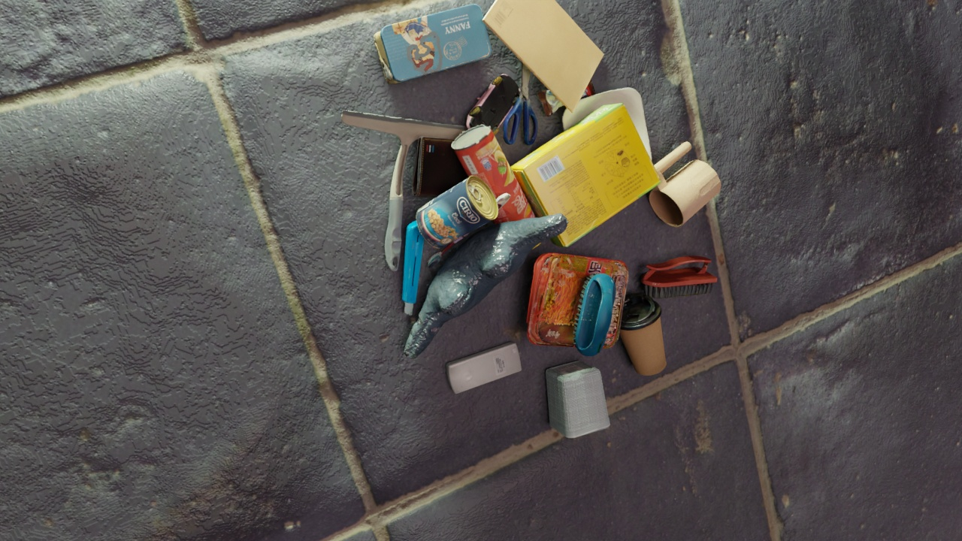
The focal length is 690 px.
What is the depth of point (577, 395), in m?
1.21
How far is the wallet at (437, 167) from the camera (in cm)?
111.4
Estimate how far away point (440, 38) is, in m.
1.05
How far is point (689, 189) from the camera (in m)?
1.22
